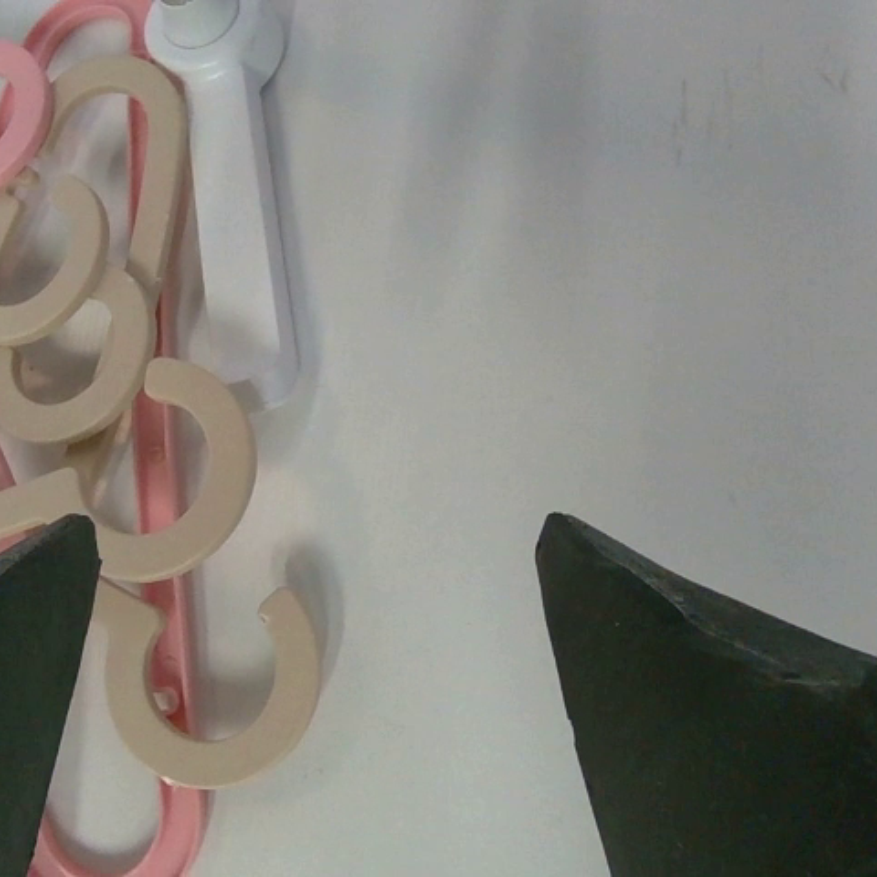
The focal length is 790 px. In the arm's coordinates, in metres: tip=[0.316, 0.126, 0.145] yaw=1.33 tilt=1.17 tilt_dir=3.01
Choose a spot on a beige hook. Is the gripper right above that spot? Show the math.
Beige hook: at (192, 762)
Spot straight below the gripper: (418, 584)
Error right in the image: about -0.075 m
Error up in the image: about -0.059 m
Image right, in the arm's axes = (cos(yaw), sin(yaw)) = (cos(1.33), sin(1.33)) = (0.238, 0.971)
Image up, in the arm's axes = (-sin(yaw), cos(yaw)) = (-0.971, 0.238)
Move = error right * image right + error up * image up = -0.075 * (0.238, 0.971) + (-0.059) * (-0.971, 0.238) = (0.039, -0.087) m
Target = tip + move = (0.316, 0.126) + (0.039, -0.087) = (0.355, 0.039) m
Length of the move = sqrt(0.039^2 + (-0.087)^2) = 0.095 m
Lined up (within 0.02 m)? 0.095 >= 0.02, so no
